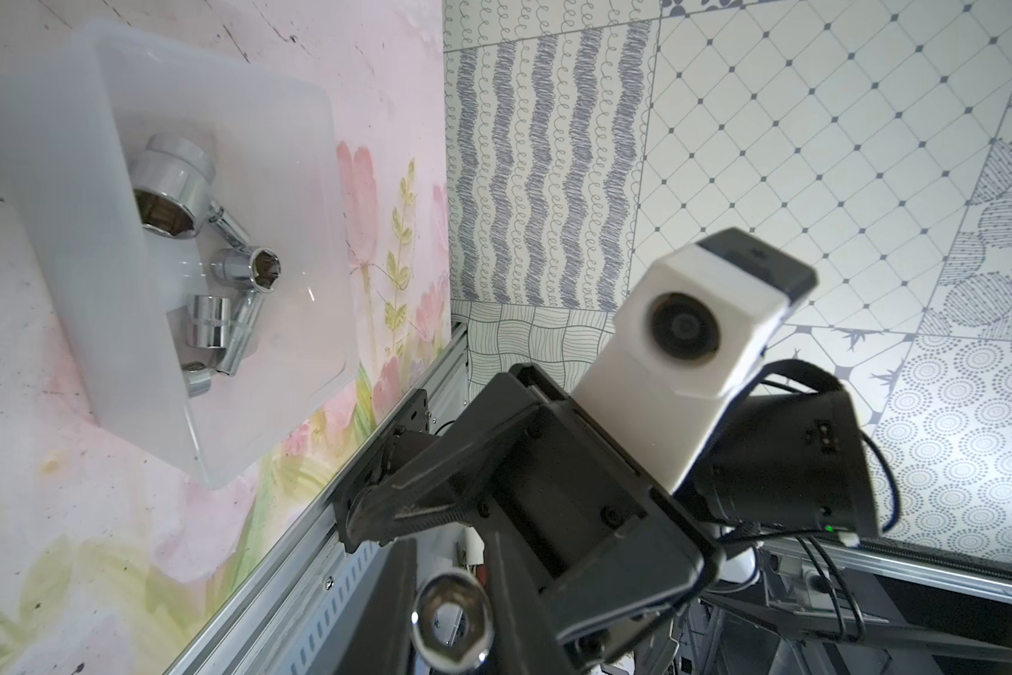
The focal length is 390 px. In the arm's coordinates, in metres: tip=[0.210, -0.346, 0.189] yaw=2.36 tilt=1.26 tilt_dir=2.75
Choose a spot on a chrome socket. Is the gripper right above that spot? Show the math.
Chrome socket: at (452, 622)
Where the gripper would land: (25, 464)
Offset right in the picture ≈ -0.025 m, ignoring height (the point only appears right of the landing spot because of the viewpoint)
Offset up in the picture ≈ 0.006 m, ignoring height (the point only appears below the landing spot because of the viewpoint)
Picture right, in the arm's axes = (cos(yaw), sin(yaw)) = (cos(2.36), sin(2.36)) = (-0.710, 0.704)
Picture up, in the arm's axes = (-sin(yaw), cos(yaw)) = (-0.704, -0.710)
Move = offset right * picture right + offset up * picture up = -0.025 * (-0.710, 0.704) + 0.006 * (-0.704, -0.710) = (0.014, -0.022) m
Target = tip + move = (0.210, -0.346) + (0.014, -0.022) = (0.224, -0.368) m
Distance to move = sqrt(0.014^2 + (-0.022)^2) = 0.026 m
Lined up (within 0.02 m)? 0.026 >= 0.02, so no
